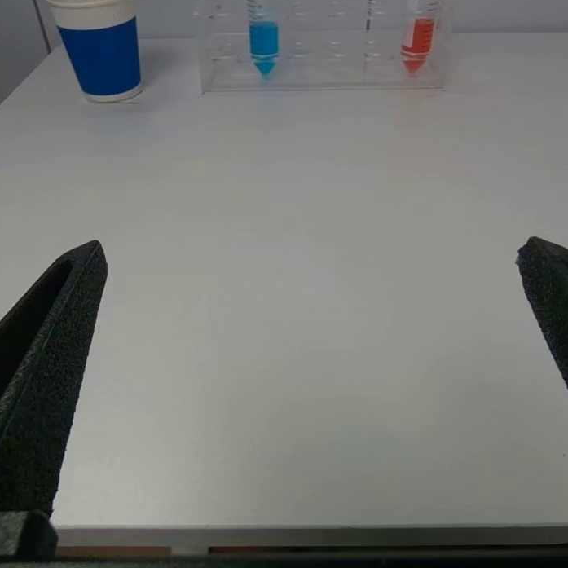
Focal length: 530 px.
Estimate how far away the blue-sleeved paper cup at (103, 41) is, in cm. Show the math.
Real size ≈ 6.3 cm
Edge pixels: (64, 44), (137, 39)
Apparent size = √((137 − 64)² + (44 − 39)²) = 73 px
Depth = focal length × real size ÷ apparent size = 530 × 6.3 ÷ 73 = 45.7 cm
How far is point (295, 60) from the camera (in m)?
0.521
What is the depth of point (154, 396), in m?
0.251
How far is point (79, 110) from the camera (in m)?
0.495
